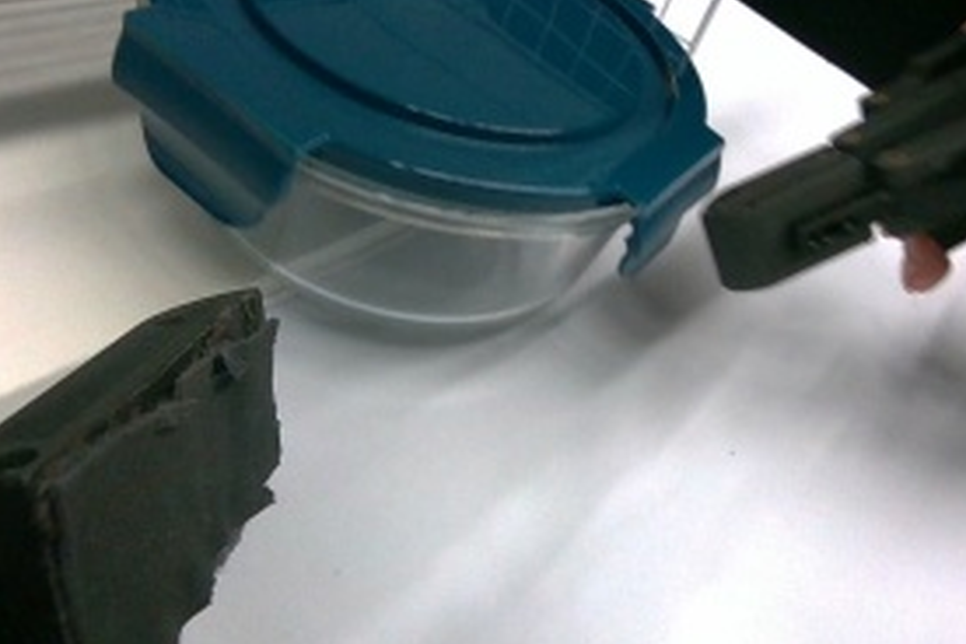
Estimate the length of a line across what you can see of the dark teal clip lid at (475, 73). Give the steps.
Physical size ≈ 14.2 cm
Endpoints: (125, 30), (705, 102)
Apparent size = √((705 - 125)² + (102 - 30)²) = 584 px
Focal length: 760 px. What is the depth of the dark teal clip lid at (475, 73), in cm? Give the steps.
Distance from the camera = focal length × physical size / apparent size = 760 × 14.2 / 584 = 18.5 cm
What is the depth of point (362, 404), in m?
0.21
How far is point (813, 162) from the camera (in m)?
0.19
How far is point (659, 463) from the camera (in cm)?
23.0
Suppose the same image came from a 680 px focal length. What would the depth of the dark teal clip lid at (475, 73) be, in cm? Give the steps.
Distance from the camera = focal length × physical size / apparent size = 680 × 14.2 / 584 = 16.5 cm
